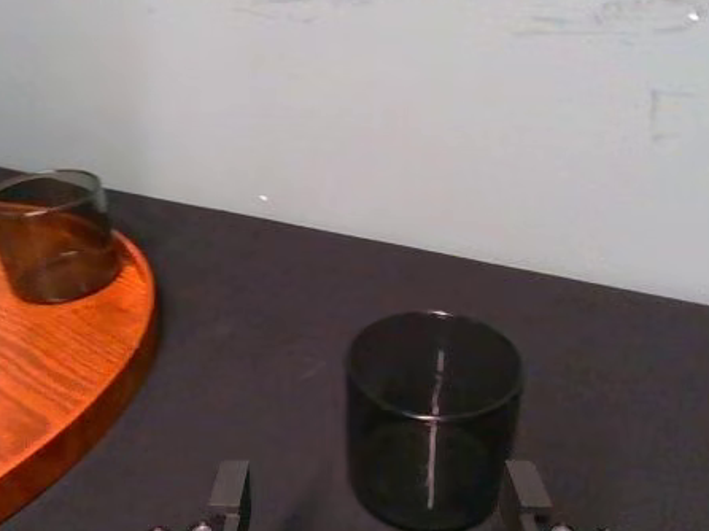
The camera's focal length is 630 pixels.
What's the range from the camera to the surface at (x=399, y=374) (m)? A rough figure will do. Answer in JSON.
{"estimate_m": 0.26}
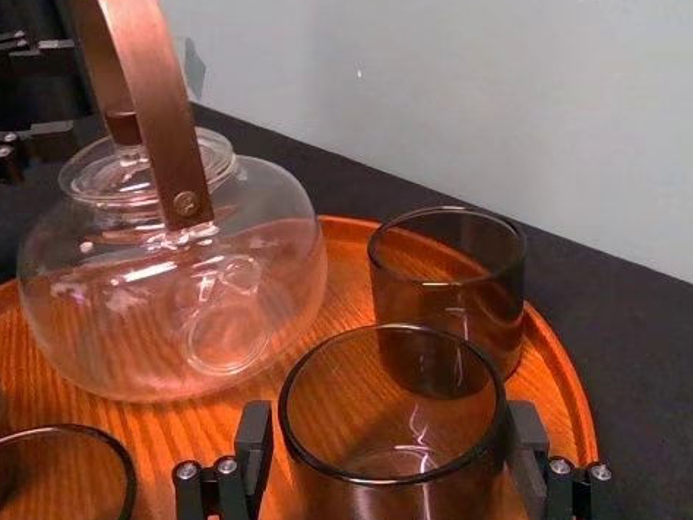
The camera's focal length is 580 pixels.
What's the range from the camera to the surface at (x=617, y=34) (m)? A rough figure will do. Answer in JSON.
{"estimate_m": 0.30}
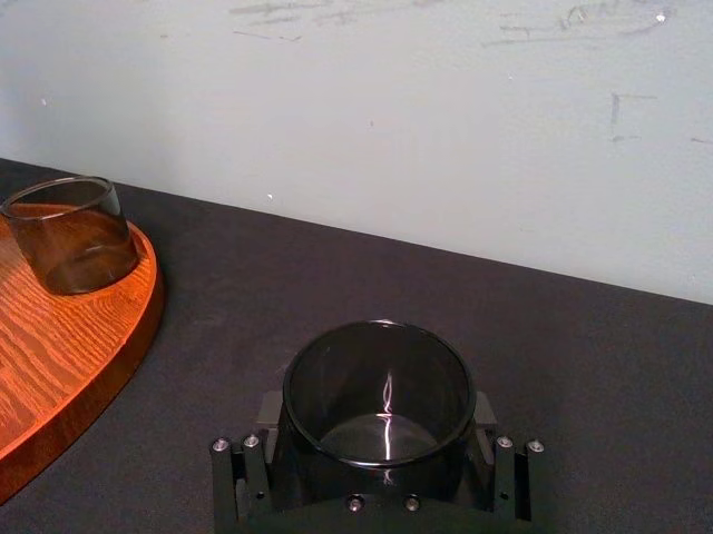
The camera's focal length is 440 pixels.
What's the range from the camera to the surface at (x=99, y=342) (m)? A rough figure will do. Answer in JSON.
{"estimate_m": 0.26}
